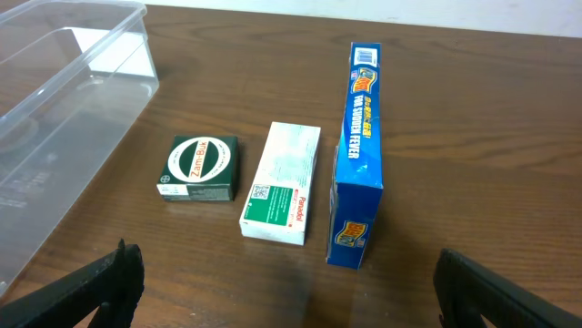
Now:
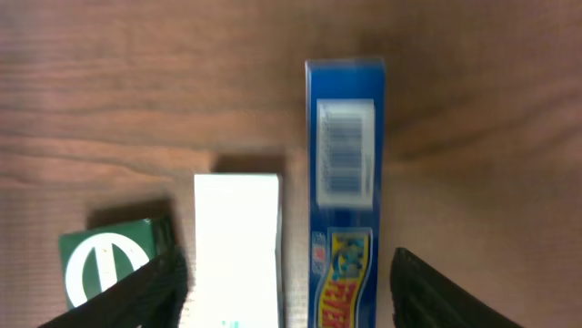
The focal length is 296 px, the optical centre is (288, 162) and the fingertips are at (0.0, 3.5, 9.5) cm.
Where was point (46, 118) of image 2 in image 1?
[185, 104]
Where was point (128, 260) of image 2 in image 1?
[216, 149]
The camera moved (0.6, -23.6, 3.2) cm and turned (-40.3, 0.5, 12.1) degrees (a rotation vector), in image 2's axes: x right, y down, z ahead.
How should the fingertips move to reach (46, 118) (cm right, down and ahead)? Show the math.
Same point in image 1: (185, 104)
Lens distortion: small
Without the rotation = (185, 104) rotated by (40.3, -0.5, -12.1) degrees = (83, -160)
Parallax in y = -160 − 118 = -278 px
Pixels from centre = -160 − 162 = -322 px
Depth = (focal length × move down − pixels from centre × move ahead) / parallax = (296 × (-23.6) − (-322) × 3.2) / (-278) = (-6985.6 − (-1030.4)) / (-278) = -5955.2 / (-278) = 21.4 cm
Right of the camera ≈ -17.7 cm
Down from the camera ≈ -3.2 cm
Offset = (right, down, depth) − fingertips = (-17.7, -3.2, 21.4) − (0.0, 3.5, 9.5) = (-17.7, -6.7, 11.9) cm
Would closing now pinch that exact spot? no
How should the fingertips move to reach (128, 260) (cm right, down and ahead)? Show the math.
Same point in image 1: (216, 149)
Lens distortion: small
Without the rotation = (216, 149) rotated by (40.3, -0.5, -12.1) degrees = (160, -85)
Parallax in y = -85 − 260 = -345 px
Pixels from centre = -85 − 162 = -247 px
Depth = (focal length × move down − pixels from centre × move ahead) / parallax = (296 × (-23.6) − (-247) × 3.2) / (-345) = (-6985.6 − (-790.4)) / (-345) = -6195.2 / (-345) = 18.0 cm
Right of the camera = (x − centre x) × depth / focal length = (128 − 288) × 18.0 / 296 = -9.7 cm
Down from the camera = (y − centre y) × depth / focal length = (260 − 162) × 18.0 / 296 = 6.0 cm
Offset = (right, down, depth) − fingertips = (-9.7, 6.0, 18.0) − (0.0, 3.5, 9.5) = (-9.7, 2.5, 8.5) cm
Would closing now pinch that exact spot? no
